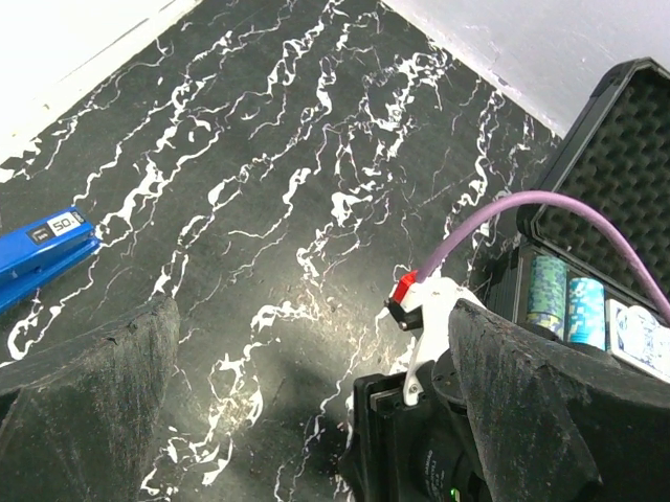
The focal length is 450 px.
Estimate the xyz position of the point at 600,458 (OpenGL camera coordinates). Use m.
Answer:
(0.041, -0.032, -0.071)

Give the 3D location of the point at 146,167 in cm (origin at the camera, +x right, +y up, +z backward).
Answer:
(-17.1, 7.5, -40.2)

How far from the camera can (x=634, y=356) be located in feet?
1.560

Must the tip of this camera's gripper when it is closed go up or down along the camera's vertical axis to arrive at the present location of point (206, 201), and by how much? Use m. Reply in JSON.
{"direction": "up", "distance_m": 0.065}

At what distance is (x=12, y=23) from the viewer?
1.064 ft

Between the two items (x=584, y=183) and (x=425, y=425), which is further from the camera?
(x=584, y=183)

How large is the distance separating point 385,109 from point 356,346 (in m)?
0.301

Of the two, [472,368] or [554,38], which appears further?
[554,38]

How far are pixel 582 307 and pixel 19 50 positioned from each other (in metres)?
0.560

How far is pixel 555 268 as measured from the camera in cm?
46.9

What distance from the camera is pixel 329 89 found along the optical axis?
53.3cm

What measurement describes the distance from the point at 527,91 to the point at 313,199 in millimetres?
419

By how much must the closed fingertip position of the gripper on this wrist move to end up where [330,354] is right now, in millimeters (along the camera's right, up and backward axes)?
(3, -73, -255)

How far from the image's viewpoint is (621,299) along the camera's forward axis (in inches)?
20.18

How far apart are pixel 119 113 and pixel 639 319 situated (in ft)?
1.878

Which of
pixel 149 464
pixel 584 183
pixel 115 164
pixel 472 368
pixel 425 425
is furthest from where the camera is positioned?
pixel 584 183

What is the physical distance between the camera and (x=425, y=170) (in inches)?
21.43

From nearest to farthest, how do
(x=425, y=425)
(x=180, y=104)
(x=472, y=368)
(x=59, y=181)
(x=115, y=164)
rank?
(x=472, y=368) → (x=425, y=425) → (x=59, y=181) → (x=115, y=164) → (x=180, y=104)

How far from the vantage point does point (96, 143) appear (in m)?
0.392

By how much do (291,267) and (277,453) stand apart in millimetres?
160

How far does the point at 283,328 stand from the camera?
1.298ft

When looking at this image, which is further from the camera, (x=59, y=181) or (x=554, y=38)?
(x=554, y=38)

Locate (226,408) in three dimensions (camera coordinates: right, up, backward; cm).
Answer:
(-8.5, -12.4, -35.1)

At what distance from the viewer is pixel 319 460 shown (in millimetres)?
364

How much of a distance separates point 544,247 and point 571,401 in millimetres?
460

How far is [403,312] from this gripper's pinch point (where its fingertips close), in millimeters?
147

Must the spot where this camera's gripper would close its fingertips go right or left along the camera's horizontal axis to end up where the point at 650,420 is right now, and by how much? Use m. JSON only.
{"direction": "right", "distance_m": 0.050}
